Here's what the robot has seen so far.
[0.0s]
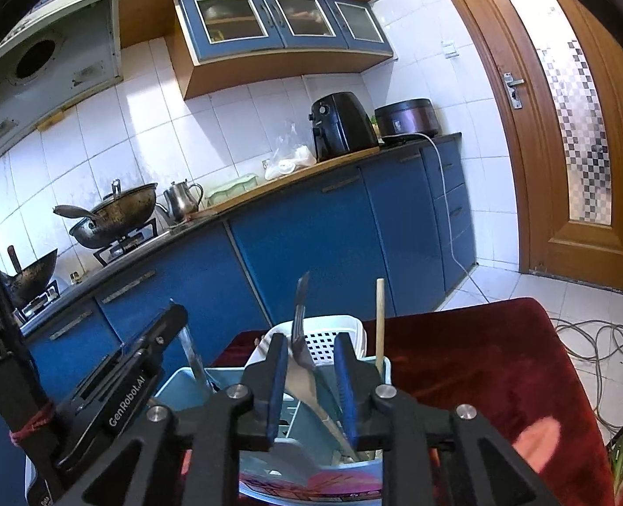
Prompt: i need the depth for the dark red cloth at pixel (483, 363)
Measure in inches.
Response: 10.1

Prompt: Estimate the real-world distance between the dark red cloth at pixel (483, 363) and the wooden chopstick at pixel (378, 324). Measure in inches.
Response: 8.4

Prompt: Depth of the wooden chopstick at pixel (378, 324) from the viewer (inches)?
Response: 6.1

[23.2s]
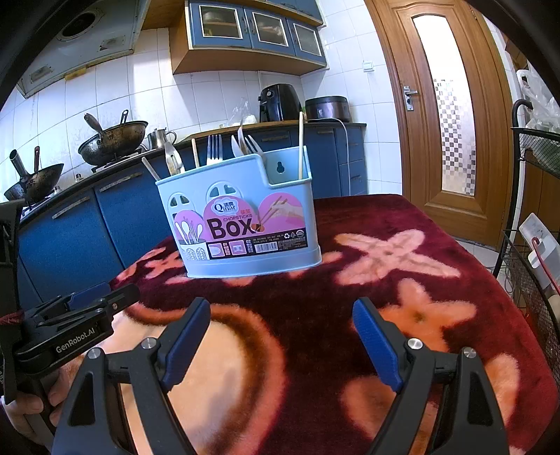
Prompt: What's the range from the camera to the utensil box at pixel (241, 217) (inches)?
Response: 9.1

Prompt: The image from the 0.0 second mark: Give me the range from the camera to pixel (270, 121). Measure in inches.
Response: 46.9

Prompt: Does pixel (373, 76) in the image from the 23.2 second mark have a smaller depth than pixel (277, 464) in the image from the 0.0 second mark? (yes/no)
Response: no

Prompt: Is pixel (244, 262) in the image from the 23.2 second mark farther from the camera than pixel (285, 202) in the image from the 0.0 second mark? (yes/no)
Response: no

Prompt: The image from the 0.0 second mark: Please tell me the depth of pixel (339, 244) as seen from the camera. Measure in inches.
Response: 32.9

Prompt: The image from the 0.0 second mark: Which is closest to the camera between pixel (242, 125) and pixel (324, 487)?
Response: pixel (324, 487)

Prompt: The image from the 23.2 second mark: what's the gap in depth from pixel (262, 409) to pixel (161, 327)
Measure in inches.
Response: 3.2

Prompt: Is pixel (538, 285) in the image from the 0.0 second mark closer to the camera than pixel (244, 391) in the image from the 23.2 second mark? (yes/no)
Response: no

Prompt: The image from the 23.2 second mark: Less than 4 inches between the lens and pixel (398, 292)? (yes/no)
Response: no

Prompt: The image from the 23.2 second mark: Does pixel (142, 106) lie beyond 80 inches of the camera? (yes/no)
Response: no

